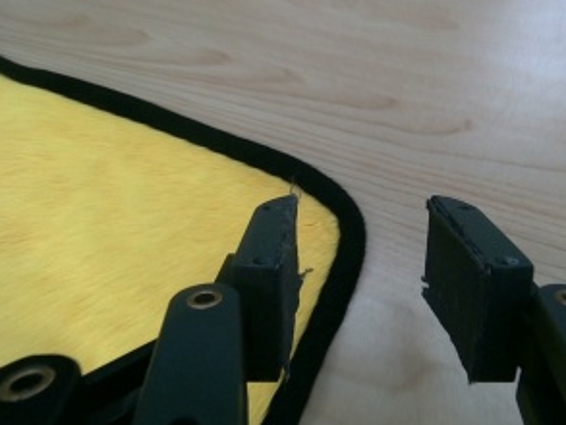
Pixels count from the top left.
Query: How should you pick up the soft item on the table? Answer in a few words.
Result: Pinch its edge and lift gently
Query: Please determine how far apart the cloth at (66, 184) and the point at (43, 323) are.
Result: 5.9 centimetres.
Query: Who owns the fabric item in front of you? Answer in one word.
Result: Unknown
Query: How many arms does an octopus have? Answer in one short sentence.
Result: An octopus has eight arms.
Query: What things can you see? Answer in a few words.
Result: Yellow cloth with black edging, wooden surface, gripper fingers
